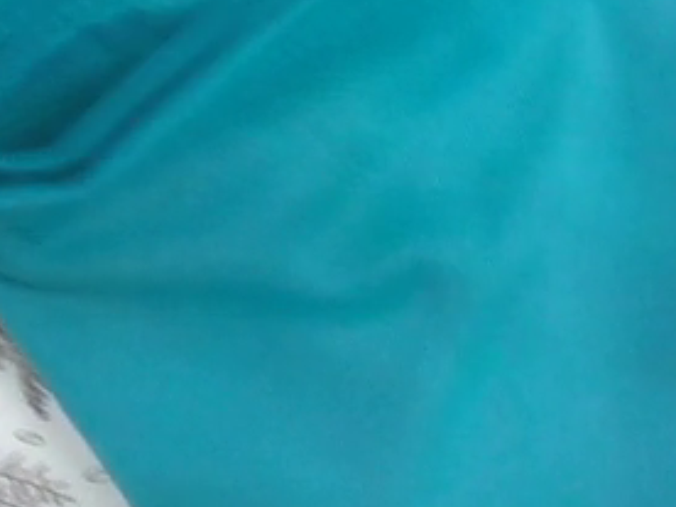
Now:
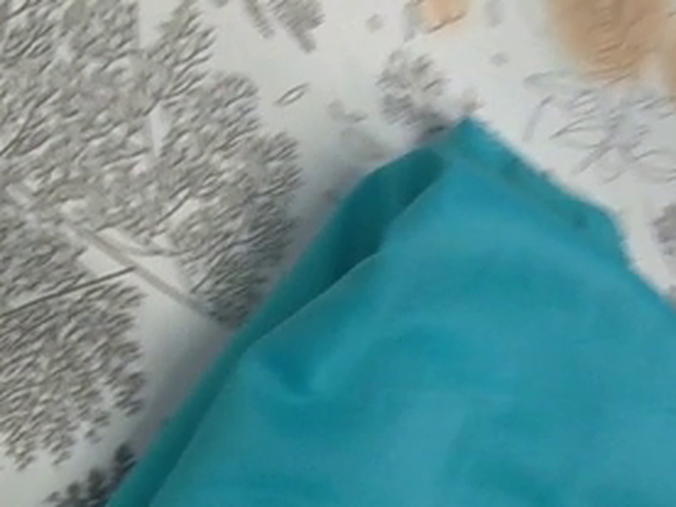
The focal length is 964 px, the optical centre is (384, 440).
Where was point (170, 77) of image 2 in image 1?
out of view
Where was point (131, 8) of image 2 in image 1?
out of view
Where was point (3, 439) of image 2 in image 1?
out of view
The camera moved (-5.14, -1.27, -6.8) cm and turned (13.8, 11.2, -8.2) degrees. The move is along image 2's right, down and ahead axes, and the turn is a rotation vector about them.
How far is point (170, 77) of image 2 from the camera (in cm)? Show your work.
Same point in image 1: out of view, so can't triangulate
Depth: about 20.5 cm
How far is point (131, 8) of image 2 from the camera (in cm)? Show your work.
Same point in image 1: out of view, so can't triangulate
Depth: about 19.8 cm
